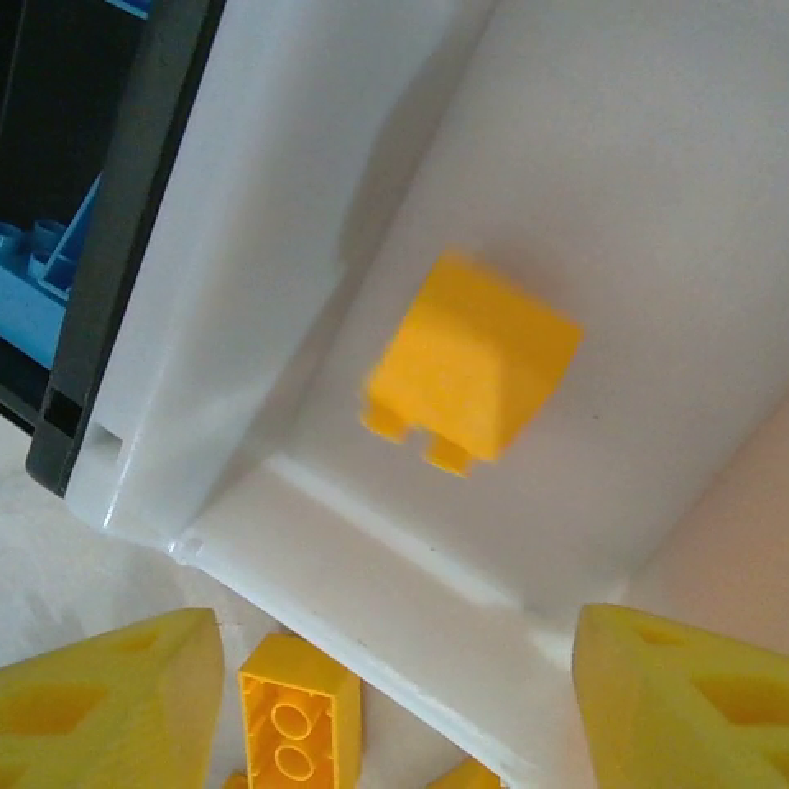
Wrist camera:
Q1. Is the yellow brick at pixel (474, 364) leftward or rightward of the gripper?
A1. Right

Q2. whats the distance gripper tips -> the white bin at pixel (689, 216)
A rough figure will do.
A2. Roughly 11 cm

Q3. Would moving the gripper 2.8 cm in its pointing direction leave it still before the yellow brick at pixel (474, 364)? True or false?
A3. True

